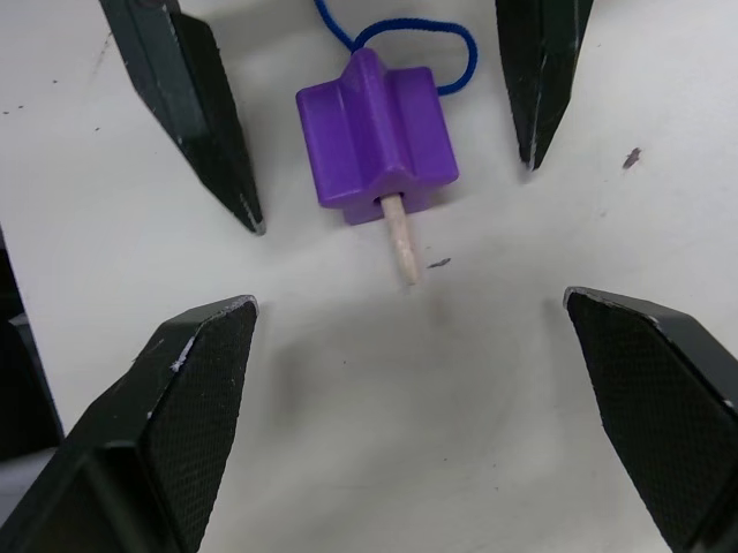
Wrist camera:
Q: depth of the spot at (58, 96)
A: The camera is 12.5 centimeters from the spot at (58, 96).
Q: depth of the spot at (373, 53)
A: The camera is 9.9 centimeters from the spot at (373, 53).
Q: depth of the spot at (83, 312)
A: The camera is 11.4 centimeters from the spot at (83, 312).
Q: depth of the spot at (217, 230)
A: The camera is 11.8 centimeters from the spot at (217, 230).
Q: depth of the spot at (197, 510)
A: The camera is 7.0 centimeters from the spot at (197, 510).
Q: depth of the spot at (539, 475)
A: The camera is 10.8 centimeters from the spot at (539, 475).
